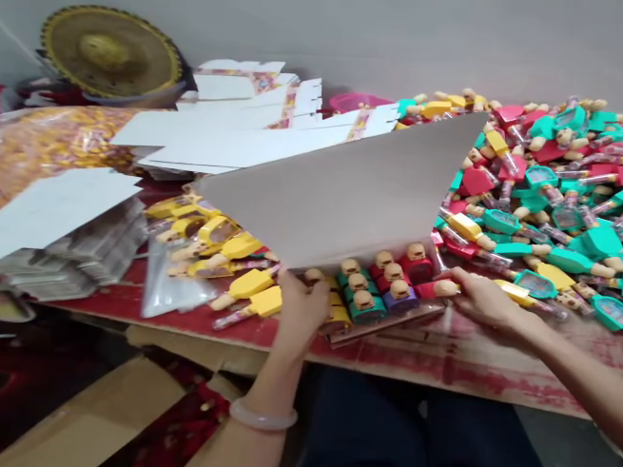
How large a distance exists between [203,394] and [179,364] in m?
0.146

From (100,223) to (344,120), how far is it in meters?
0.581

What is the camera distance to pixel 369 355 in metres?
0.496

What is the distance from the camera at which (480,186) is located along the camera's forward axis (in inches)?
22.16

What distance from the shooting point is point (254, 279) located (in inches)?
25.11

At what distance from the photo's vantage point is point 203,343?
32.51 inches

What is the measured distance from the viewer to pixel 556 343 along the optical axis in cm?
28.8

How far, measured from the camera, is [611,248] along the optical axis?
43.8cm

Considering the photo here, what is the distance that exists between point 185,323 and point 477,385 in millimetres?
531

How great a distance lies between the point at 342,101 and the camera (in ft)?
3.527

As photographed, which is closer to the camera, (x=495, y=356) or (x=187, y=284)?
(x=495, y=356)

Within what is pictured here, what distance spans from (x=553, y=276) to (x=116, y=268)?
88.5 cm

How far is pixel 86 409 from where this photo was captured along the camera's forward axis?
0.887 m

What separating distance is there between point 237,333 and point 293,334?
28.6cm

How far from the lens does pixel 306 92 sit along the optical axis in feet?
2.874

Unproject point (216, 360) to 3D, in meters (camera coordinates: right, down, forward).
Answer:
(-0.210, 0.401, 0.822)

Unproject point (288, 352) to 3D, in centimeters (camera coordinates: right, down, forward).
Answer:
(-1.9, 16.5, 33.7)

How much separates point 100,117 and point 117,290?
661mm

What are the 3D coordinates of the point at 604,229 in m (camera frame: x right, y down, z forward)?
(0.576, -0.010, 0.463)
